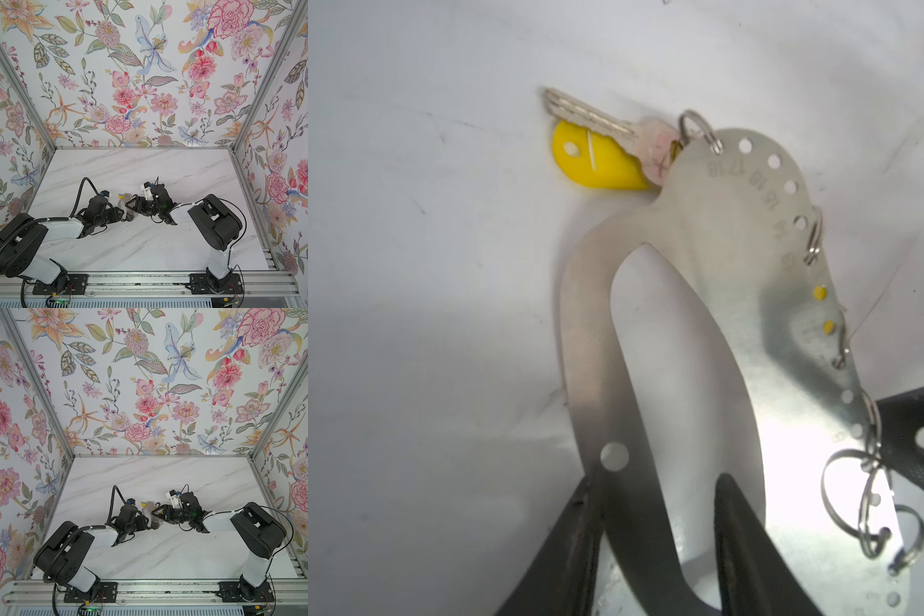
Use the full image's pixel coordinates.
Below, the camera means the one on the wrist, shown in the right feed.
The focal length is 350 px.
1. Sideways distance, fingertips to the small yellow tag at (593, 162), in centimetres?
2.0 cm left
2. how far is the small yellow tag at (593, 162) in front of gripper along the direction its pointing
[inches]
2.3 in
